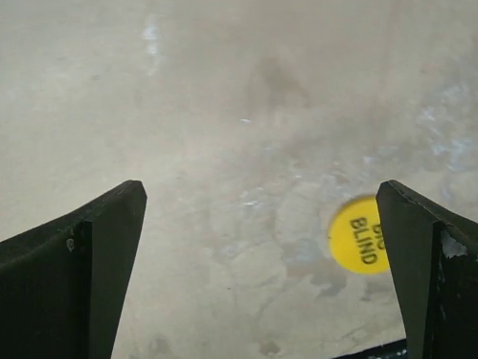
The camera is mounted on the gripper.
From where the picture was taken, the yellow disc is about 24cm away.
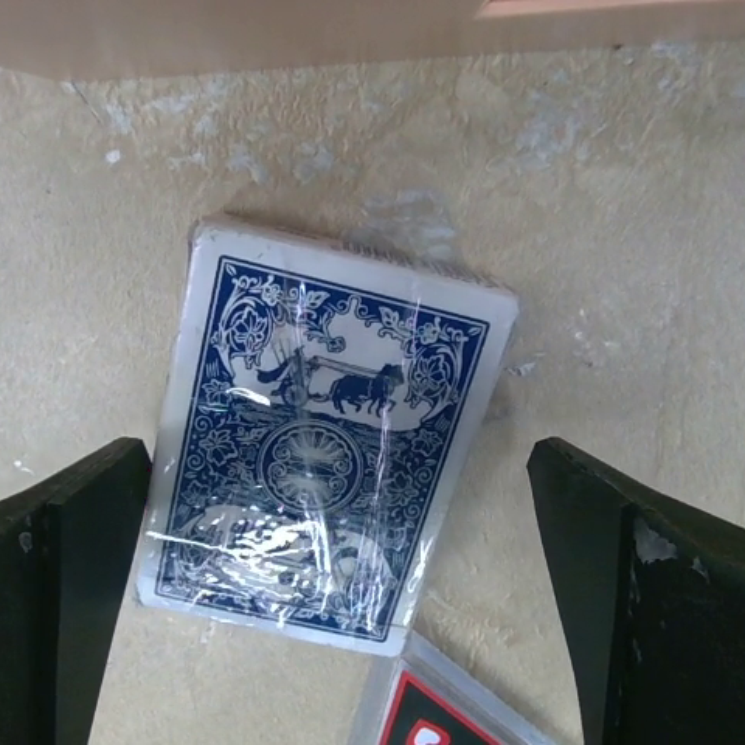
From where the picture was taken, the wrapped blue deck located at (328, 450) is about 14cm away.
